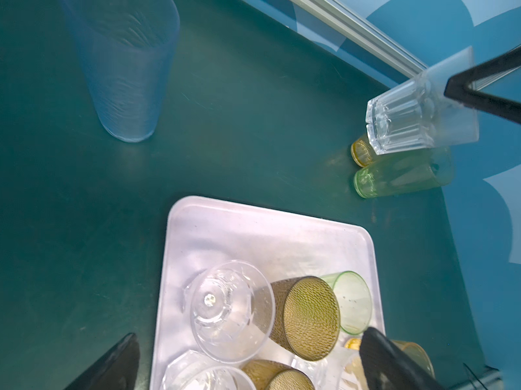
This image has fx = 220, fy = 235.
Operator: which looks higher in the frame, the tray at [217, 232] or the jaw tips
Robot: the tray at [217, 232]
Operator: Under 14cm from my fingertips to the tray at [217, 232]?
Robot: no
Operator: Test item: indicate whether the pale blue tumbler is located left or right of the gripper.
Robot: left
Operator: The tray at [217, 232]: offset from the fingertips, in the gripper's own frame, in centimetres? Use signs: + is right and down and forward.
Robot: (-3.9, 6.5, 19.3)
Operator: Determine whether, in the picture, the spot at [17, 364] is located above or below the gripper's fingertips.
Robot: below
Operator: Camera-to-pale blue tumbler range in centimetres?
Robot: 15.8
